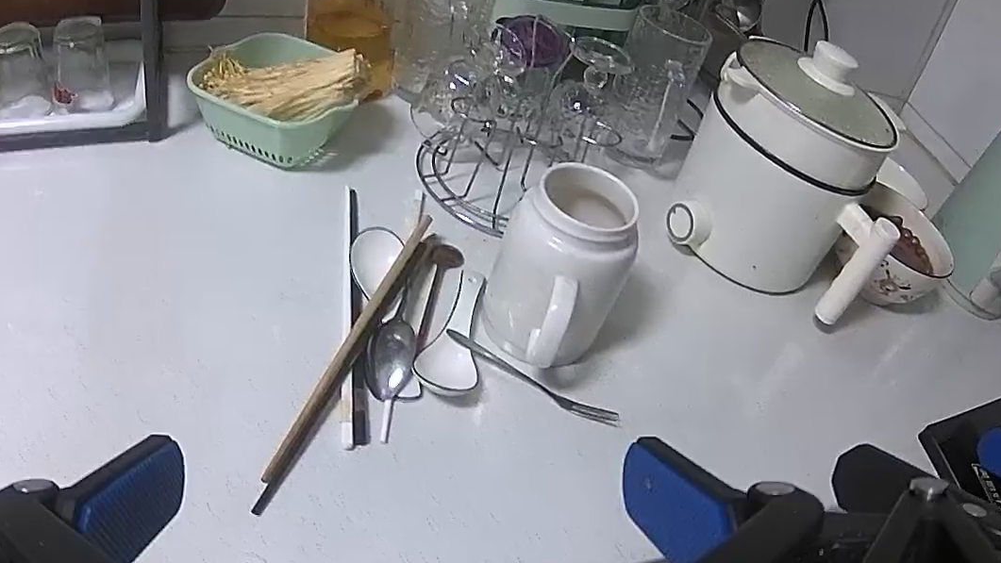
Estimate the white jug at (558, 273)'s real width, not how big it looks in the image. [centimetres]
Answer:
8.4 centimetres.
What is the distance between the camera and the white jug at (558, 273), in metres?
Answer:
0.428 metres.
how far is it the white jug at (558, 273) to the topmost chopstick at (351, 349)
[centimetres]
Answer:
14.1 centimetres.
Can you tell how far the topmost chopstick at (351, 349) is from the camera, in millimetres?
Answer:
460 millimetres.
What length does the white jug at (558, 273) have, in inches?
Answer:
5.5 inches.
